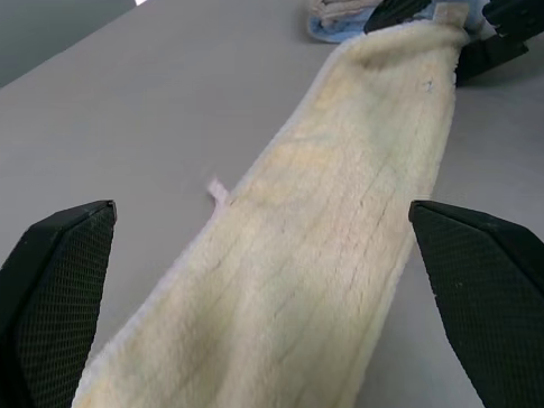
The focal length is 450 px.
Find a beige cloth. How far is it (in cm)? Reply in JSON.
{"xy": [247, 349], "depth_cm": 18.1}
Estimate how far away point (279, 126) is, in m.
0.327
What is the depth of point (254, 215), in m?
0.237
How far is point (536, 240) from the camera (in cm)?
7.3
